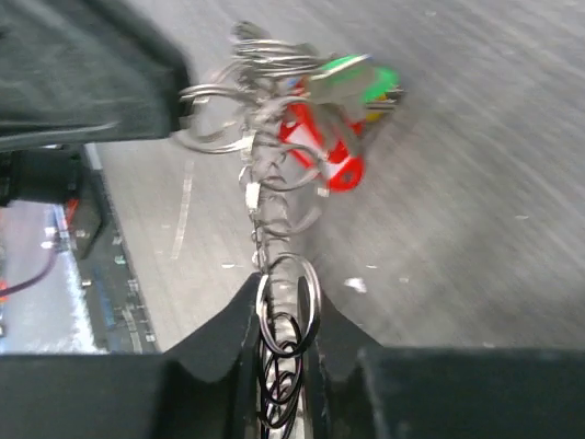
1. nearer the camera? the surface at <135, 303> or the surface at <571, 149>
Reply in plain English.
Looks like the surface at <571, 149>.
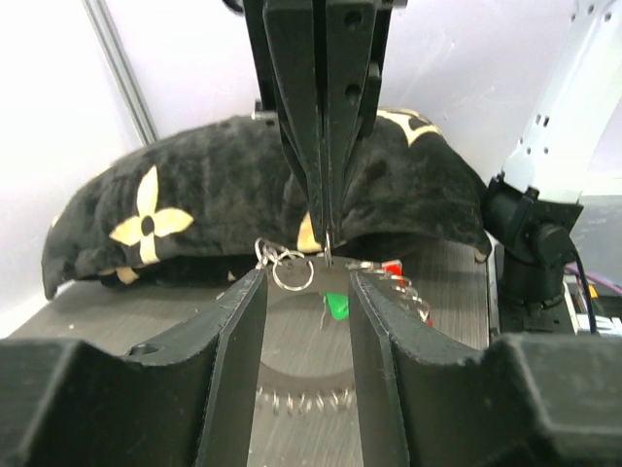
2. nearer the camera? the surface at <483, 25> or the surface at <280, 173>
Reply in plain English.
Looks like the surface at <280, 173>.
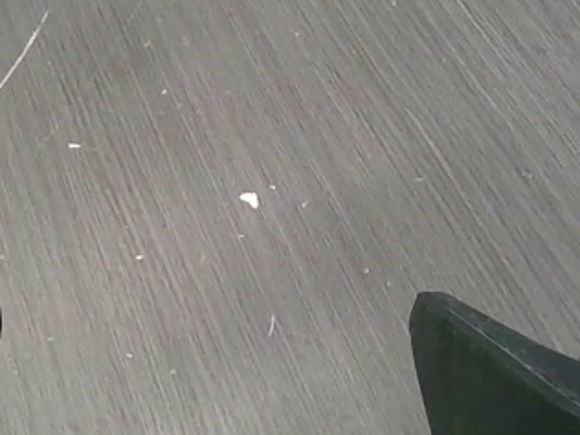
3. nearer the camera? the surface at <432, 384> or the surface at <246, 145>
Reply in plain English.
Looks like the surface at <432, 384>.
